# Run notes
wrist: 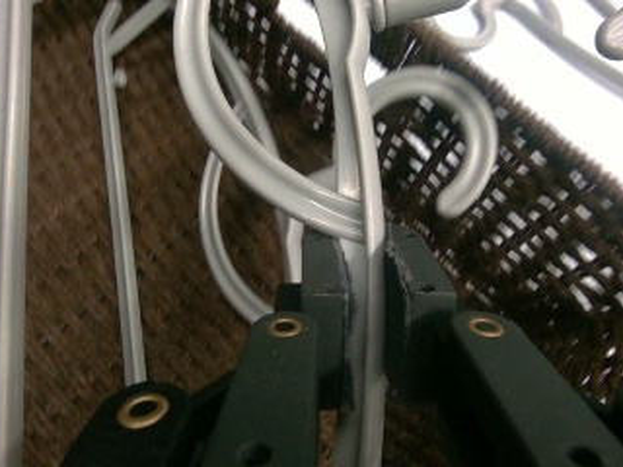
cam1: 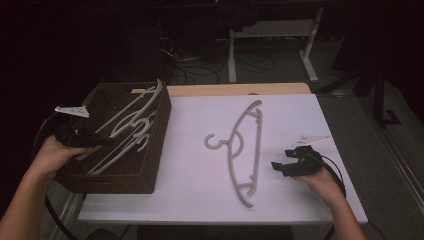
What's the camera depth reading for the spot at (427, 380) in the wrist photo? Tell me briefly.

Maybe 7.9 centimeters.

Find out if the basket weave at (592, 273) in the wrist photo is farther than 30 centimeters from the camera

No.

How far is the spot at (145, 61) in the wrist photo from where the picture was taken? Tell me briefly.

Around 28.8 centimeters.

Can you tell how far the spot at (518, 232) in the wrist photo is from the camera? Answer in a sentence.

Its depth is about 21.4 centimeters.

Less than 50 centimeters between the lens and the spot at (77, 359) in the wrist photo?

Yes.

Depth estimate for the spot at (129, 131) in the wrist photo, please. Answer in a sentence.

It's roughly 26.7 centimeters from the lens.

